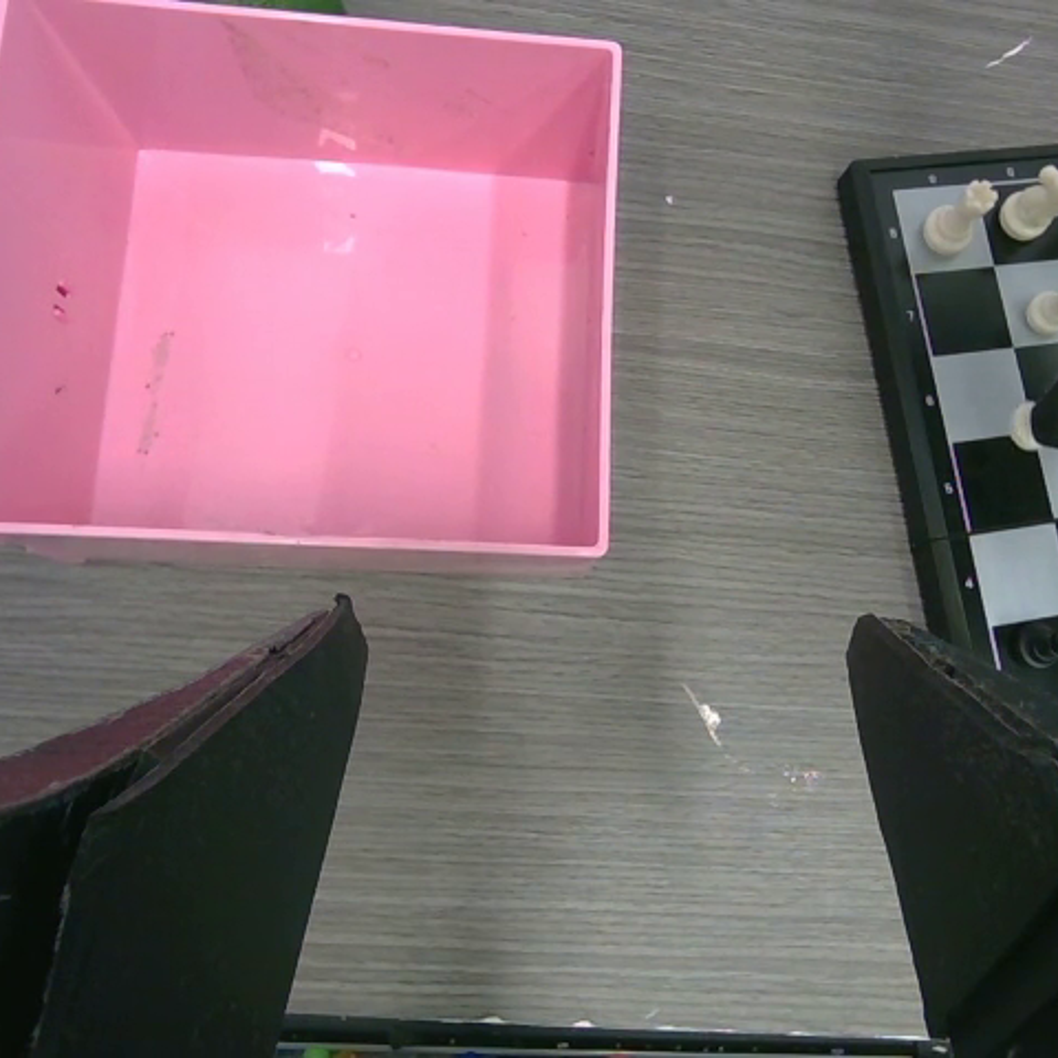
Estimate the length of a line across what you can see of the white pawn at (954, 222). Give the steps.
Physical size ≈ 2.8 cm
Edges: (930, 247), (991, 186)
Size in pixels = √((991 − 930)² + (247 − 186)²) = 86 px
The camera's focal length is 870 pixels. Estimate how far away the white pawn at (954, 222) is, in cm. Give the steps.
Distance from the camera = focal length × physical size / size in pixels = 870 × 2.8 / 86 = 28.3 cm
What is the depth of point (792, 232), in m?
0.322
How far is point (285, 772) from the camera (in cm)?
11.3
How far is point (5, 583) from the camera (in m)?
0.271
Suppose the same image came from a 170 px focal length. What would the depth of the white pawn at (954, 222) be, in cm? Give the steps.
Distance from the camera = focal length × physical size / size in pixels = 170 × 2.8 / 86 = 5.5 cm
